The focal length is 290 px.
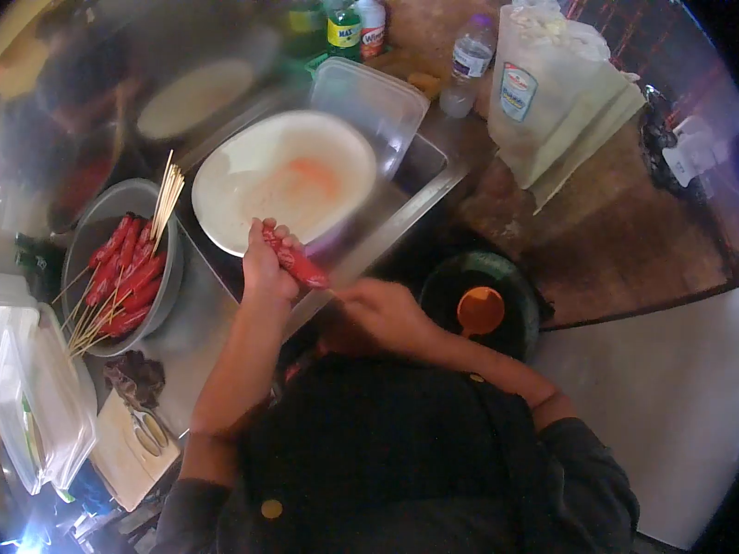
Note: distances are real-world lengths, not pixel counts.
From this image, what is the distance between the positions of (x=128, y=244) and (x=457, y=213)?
0.898 m

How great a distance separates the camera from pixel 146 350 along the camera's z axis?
16.45 inches

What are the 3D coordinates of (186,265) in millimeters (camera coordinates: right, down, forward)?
(-332, -22, 440)

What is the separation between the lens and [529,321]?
859 millimetres

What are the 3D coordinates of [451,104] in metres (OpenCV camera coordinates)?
(0.198, -0.399, 0.555)

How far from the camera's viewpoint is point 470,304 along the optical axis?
37.80 inches

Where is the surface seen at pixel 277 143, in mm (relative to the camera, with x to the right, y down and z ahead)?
(-195, -290, 544)

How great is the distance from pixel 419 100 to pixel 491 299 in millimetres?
718

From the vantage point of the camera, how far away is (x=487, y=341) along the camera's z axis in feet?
3.192

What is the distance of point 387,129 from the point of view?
53.9 cm

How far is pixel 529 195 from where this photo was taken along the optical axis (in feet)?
2.197

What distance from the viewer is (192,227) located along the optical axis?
46.9 centimetres

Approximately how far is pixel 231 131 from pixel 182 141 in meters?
0.127

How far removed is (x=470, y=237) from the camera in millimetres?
911

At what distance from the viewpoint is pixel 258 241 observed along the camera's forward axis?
33.5 centimetres
